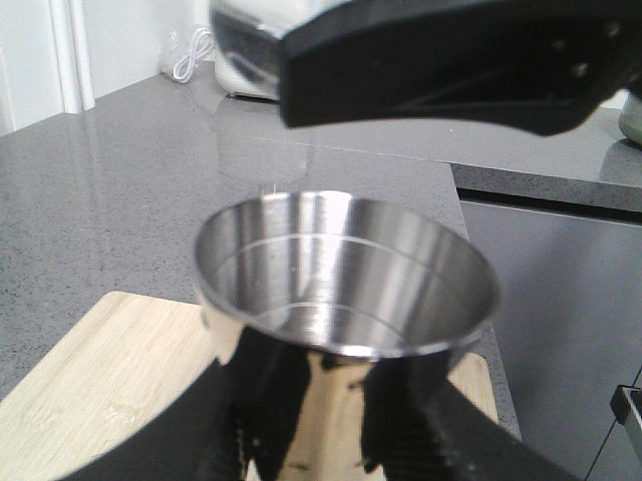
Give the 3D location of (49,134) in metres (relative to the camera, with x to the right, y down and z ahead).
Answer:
(-0.386, -0.122, 0.710)

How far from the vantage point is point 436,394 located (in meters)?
0.08

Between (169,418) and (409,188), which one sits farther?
(409,188)

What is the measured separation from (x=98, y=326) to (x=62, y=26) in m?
0.61

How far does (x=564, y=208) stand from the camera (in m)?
0.79

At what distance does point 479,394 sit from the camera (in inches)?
12.21

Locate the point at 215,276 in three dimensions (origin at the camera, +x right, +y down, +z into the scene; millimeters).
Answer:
(-22, 11, 101)

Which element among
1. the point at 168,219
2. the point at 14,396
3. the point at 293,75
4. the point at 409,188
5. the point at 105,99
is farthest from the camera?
the point at 105,99

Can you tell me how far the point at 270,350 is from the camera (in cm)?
6.8

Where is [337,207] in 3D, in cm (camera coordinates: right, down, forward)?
(0.4, -0.3, 12.0)

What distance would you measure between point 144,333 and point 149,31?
89.8cm

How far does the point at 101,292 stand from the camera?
397mm

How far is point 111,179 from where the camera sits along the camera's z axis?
59.2cm

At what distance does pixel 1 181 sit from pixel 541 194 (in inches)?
28.81

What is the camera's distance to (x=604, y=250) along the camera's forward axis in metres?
0.80

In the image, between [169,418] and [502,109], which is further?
[502,109]

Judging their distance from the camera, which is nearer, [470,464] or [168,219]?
[470,464]

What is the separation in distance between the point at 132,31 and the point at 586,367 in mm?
1070

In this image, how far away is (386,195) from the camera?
62.8 cm

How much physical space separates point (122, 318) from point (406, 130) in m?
0.68

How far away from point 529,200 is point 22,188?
70.2 centimetres

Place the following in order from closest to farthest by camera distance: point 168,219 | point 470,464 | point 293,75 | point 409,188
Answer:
point 470,464
point 293,75
point 168,219
point 409,188

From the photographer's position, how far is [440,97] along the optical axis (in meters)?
0.10
